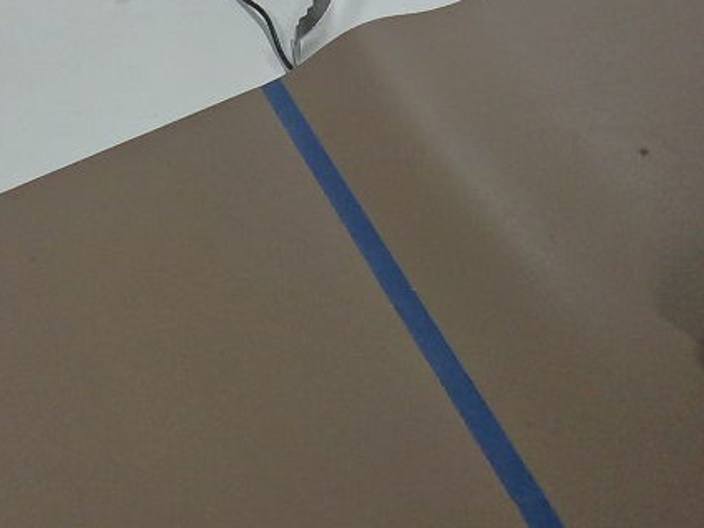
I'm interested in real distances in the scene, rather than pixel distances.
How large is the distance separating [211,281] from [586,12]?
0.222 meters

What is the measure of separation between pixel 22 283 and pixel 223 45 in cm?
26.4

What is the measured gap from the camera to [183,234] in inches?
12.76

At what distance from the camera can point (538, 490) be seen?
0.268 metres

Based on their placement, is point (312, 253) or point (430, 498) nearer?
point (430, 498)

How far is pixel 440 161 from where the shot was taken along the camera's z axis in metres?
0.335

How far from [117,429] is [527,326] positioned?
157 mm

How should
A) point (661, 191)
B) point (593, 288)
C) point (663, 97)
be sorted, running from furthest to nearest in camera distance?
point (663, 97) > point (661, 191) > point (593, 288)

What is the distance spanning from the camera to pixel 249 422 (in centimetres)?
28.4

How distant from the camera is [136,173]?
0.341 m

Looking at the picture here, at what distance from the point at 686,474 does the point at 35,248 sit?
26.3 cm

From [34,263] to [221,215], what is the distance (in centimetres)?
8.3

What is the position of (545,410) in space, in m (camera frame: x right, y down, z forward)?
(0.067, 0.051, 0.281)

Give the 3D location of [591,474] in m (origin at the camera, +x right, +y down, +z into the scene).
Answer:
(0.079, 0.070, 0.270)

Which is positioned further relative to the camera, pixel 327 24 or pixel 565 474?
pixel 327 24

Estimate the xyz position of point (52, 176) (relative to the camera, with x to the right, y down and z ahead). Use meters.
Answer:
(-0.137, -0.040, 0.342)

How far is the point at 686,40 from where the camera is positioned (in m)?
0.363

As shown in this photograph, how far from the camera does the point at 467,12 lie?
37.9 centimetres

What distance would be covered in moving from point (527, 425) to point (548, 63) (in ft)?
0.565

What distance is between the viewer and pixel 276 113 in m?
0.353

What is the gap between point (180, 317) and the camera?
0.305 m

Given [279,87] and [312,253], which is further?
[279,87]

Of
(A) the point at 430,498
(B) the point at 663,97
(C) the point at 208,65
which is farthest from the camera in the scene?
(C) the point at 208,65
